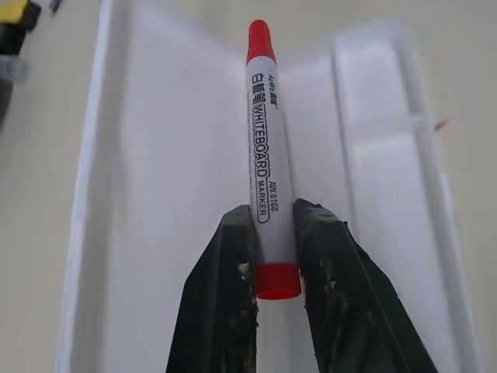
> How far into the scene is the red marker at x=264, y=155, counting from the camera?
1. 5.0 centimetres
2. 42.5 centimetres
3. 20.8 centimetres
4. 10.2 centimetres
4.
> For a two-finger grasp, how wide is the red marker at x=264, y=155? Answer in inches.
0.5 inches.
